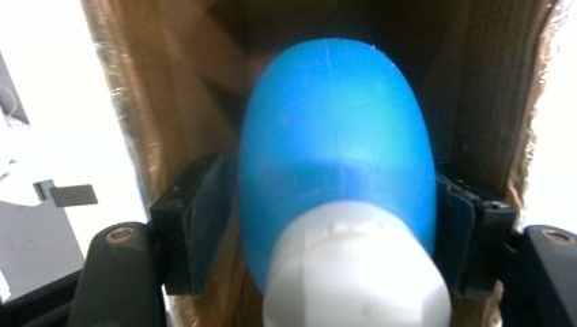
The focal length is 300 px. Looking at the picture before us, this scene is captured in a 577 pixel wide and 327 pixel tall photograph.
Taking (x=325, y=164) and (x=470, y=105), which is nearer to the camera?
(x=325, y=164)

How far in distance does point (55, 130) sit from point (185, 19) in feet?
0.780

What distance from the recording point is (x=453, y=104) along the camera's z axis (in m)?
0.099

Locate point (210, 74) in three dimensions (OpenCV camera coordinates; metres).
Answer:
(-0.034, -0.039, 0.129)

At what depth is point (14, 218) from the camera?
3.484ft

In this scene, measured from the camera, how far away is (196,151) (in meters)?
0.092

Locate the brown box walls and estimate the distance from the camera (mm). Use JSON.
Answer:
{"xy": [169, 102], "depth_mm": 90}

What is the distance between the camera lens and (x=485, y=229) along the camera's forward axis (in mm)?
66

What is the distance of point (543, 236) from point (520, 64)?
0.039m

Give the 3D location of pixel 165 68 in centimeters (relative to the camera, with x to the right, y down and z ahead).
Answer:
(-3.7, -2.9, 8.9)

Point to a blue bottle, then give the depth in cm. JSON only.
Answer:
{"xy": [336, 143], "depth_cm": 6.8}

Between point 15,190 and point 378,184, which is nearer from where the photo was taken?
point 378,184

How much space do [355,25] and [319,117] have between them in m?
0.166

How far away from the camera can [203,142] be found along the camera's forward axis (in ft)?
0.361

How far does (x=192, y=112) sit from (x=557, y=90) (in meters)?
0.259

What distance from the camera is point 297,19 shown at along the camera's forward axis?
0.208m

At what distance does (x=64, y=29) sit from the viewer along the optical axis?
0.766 feet

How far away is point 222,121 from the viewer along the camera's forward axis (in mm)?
141
